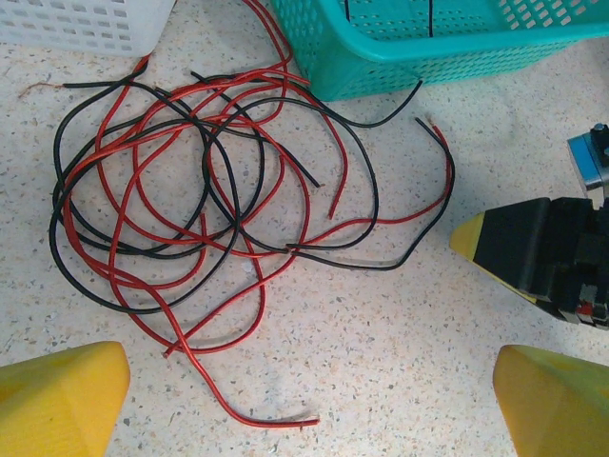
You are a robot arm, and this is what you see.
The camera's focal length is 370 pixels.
Q: How much more forward travel do the fingers need to be level with the white basket at pixel (117, 28)?
Options: 19.1 centimeters | 13.4 centimeters | 6.6 centimeters | 9.4 centimeters
A: 19.1 centimeters
Q: How much more forward travel do the fingers need to be level with the teal basket at pixel (379, 51)?
Options: 29.0 centimeters | 17.2 centimeters
A: 17.2 centimeters
Q: hand lined up w/ the teal basket at pixel (379, 51) to within 4 centimeters?
Options: Yes | No
A: No
Q: To point the jaws dead-on at the white basket at pixel (117, 28), how much should they move horizontally and vertically in the gripper's own frame?
Options: left: 12.2 centimeters; up: 8.0 centimeters | right: 12.2 centimeters; up: 8.0 centimeters | left: 12.2 centimeters; down: 8.0 centimeters | right: 12.2 centimeters; down: 8.0 centimeters
A: left: 12.2 centimeters; up: 8.0 centimeters
